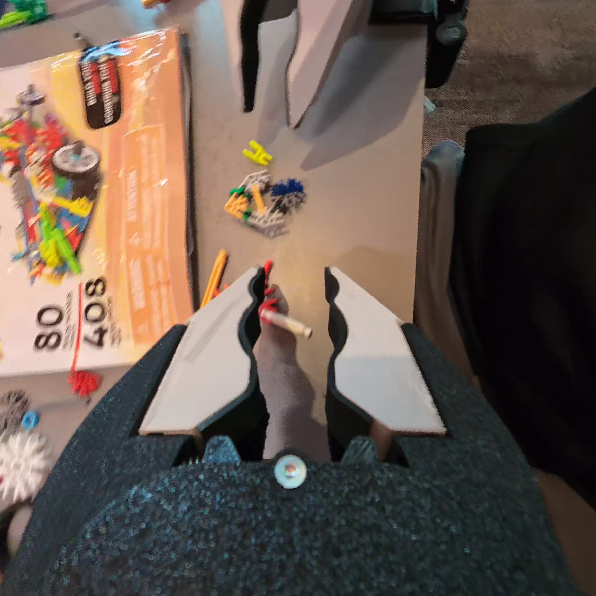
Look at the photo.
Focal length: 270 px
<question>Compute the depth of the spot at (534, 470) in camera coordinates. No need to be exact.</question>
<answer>22 centimeters</answer>
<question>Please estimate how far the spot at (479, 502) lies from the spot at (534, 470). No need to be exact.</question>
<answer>25 centimeters</answer>
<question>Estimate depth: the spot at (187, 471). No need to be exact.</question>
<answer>5 centimeters</answer>
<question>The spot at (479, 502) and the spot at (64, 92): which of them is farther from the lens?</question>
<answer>the spot at (64, 92)</answer>
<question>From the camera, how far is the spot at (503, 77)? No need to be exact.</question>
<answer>92 centimeters</answer>
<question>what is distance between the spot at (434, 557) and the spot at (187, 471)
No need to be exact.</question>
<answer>4 centimeters</answer>
